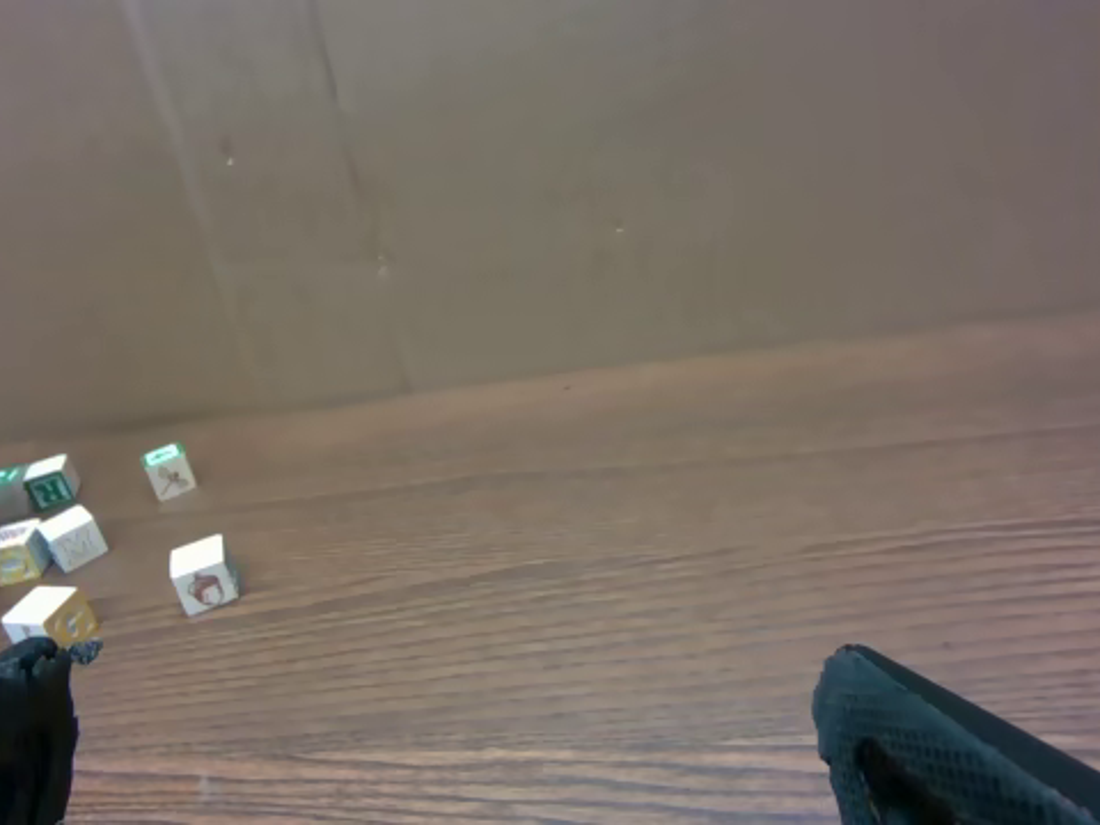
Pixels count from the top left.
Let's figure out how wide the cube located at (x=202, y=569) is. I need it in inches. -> 1.3 inches
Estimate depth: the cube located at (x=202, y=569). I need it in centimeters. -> 41.7 centimeters
